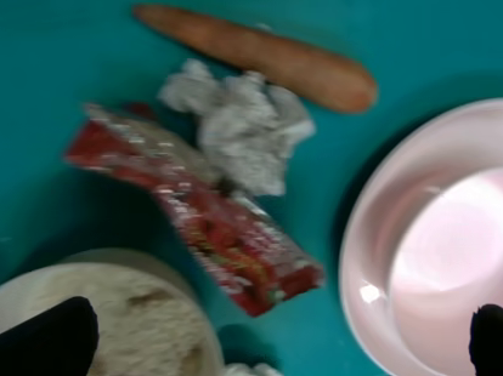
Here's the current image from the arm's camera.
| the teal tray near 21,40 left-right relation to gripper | left |
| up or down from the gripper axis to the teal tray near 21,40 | up |
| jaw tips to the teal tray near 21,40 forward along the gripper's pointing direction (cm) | 13 |
